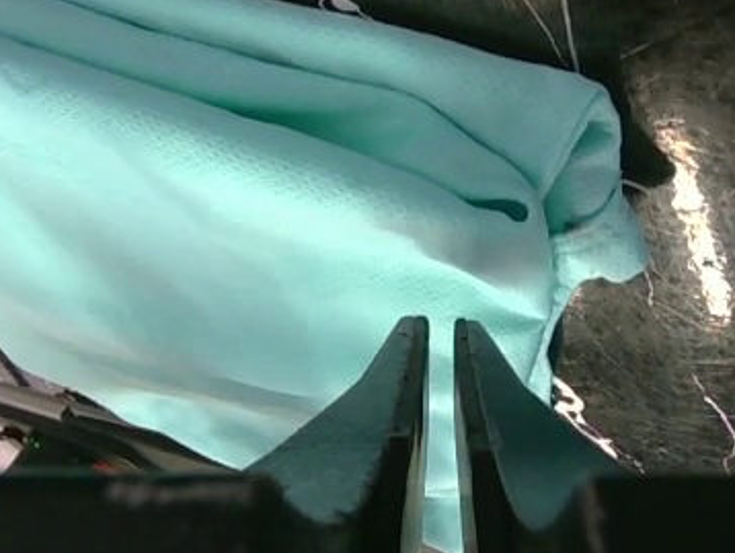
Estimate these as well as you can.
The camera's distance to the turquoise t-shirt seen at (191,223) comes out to 168 mm.
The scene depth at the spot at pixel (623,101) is 127 mm.
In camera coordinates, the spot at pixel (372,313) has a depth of 170 mm.
